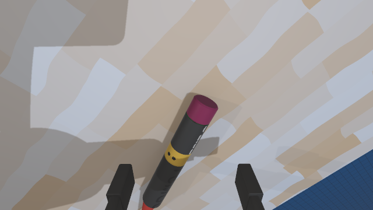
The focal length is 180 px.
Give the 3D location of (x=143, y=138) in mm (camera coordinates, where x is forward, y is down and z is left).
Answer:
(140, 26, 34)

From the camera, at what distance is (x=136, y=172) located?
157mm

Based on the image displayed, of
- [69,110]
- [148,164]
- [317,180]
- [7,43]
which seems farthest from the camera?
[317,180]

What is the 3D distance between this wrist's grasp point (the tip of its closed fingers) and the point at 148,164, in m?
0.045

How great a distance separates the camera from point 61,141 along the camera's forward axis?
0.132 meters

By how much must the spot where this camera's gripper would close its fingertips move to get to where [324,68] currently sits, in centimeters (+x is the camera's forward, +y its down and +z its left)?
(0.6, -7.3, -10.1)

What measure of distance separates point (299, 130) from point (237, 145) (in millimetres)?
55

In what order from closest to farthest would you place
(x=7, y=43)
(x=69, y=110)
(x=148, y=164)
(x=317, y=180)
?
(x=7, y=43) < (x=69, y=110) < (x=148, y=164) < (x=317, y=180)

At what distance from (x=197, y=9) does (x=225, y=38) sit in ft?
0.077

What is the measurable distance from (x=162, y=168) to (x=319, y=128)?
140 mm

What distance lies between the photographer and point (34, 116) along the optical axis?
0.120 m

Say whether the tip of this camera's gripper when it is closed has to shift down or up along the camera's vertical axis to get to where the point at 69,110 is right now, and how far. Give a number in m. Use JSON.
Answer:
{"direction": "up", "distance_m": 0.043}

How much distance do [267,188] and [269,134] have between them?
0.076 meters

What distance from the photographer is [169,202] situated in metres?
0.183

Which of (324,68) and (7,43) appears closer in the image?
(7,43)

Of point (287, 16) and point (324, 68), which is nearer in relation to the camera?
point (287, 16)

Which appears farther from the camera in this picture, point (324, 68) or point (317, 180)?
point (317, 180)

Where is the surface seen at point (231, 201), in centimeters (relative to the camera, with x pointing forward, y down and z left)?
(19.5, 10.6, -4.9)

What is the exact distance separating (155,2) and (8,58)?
0.089 m

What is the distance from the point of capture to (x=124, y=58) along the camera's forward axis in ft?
0.357

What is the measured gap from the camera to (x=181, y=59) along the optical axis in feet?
0.372

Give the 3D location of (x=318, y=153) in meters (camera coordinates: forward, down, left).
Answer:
(0.173, 0.047, -0.128)

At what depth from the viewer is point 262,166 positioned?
6.78 inches

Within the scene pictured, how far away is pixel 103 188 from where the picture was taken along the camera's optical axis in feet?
0.531

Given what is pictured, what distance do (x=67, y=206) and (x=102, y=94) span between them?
0.127m

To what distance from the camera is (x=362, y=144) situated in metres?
0.174

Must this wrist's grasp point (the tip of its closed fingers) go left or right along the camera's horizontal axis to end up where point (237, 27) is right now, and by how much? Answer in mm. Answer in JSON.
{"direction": "right", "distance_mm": 32}
